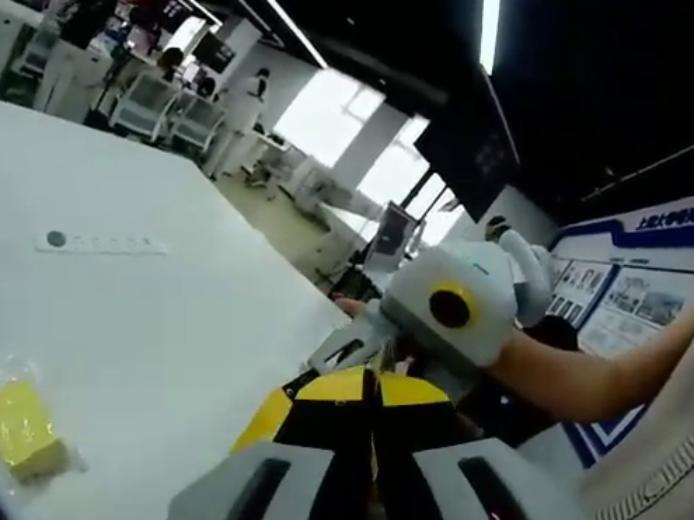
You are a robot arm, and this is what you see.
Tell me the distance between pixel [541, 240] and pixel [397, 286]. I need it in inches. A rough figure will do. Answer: 197 in
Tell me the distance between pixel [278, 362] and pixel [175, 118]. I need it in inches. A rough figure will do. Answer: 119 in
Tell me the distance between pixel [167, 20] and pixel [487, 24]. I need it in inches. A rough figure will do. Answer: 122 in
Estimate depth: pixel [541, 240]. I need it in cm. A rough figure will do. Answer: 407 cm
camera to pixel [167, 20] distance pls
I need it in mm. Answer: 1907 mm
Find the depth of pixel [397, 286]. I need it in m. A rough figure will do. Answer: 0.17 m
